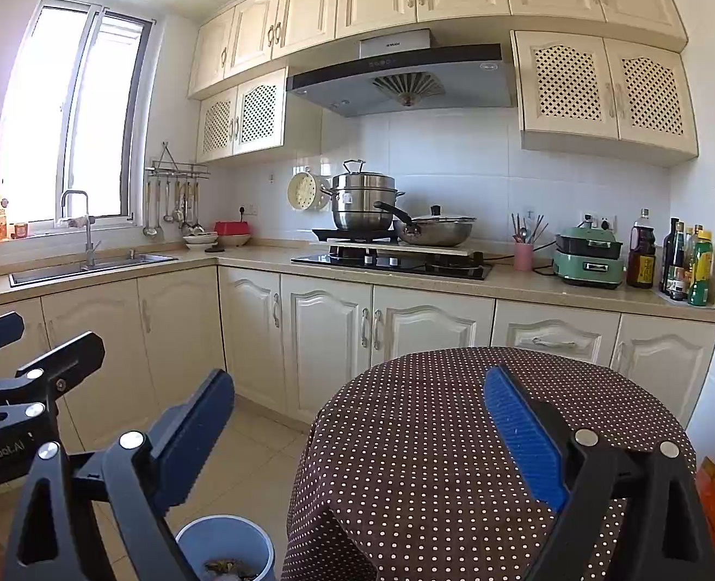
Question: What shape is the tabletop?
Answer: Round

Question: From the camera's point of view, which is nearer: the spot at pixel x=374, y=275 or the table cloth located at x=439, y=432? Answer in a sentence.
Answer: The table cloth located at x=439, y=432 is in front.

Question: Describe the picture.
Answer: A bright kitchen with cream cabinets, a stove holding pots under a range hood, a sink by the window, and a table in front, with dark gripper arms with blue pads in the foreground.

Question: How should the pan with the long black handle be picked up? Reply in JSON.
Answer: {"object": "lidded pan", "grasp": "long black handle", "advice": "Check whether it is hot, keep it level so the lid stays on, and lift slowly."}

